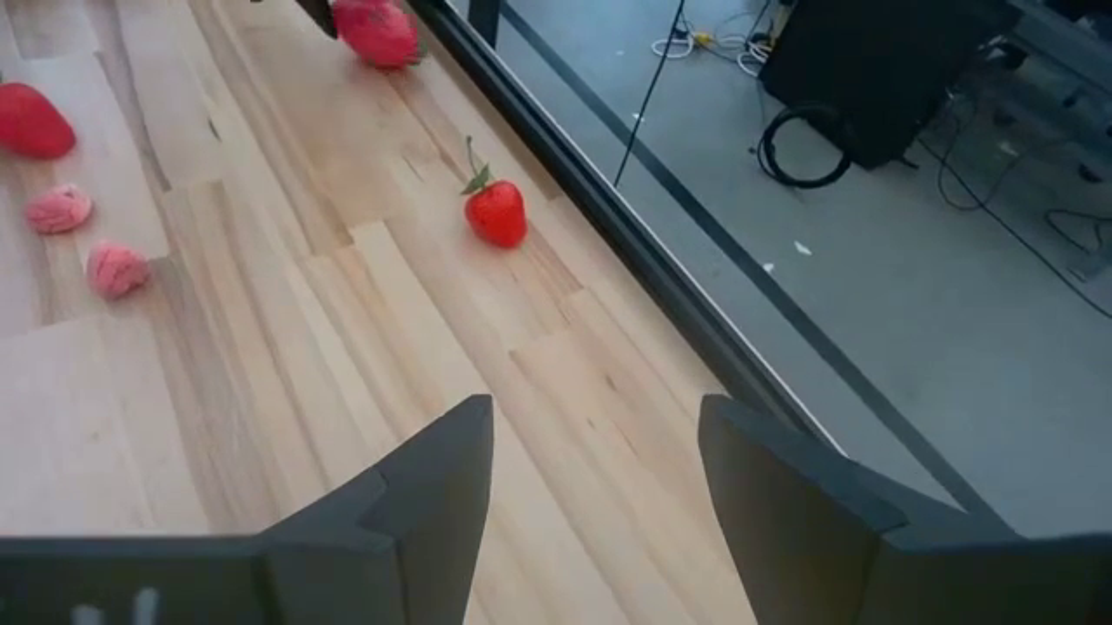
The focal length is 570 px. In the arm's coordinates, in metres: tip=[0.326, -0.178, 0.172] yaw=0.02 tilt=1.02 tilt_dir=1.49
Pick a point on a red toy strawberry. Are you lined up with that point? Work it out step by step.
Red toy strawberry: at (496, 205)
Going straight down, the gripper lands at: (503, 602)
Offset right in the picture ≈ -0.022 m
Offset up in the picture ≈ 0.220 m
Picture right, in the arm's axes = (cos(yaw), sin(yaw)) = (cos(0.02), sin(0.02)) = (1.000, 0.020)
Picture up, in the arm's axes = (-sin(yaw), cos(yaw)) = (-0.020, 1.000)
Move = offset right × picture right + offset up × picture up = -0.022 × (1.000, 0.020) + 0.220 × (-0.020, 1.000) = (-0.026, 0.220) m
Goal = tip + move = (0.326, -0.178) + (-0.026, 0.220) = (0.300, 0.042) m
Length of the move = √((-0.026)² + 0.220²) = 0.222 m
Lined up (within 0.02 m)? 0.222 ≥ 0.02, so no
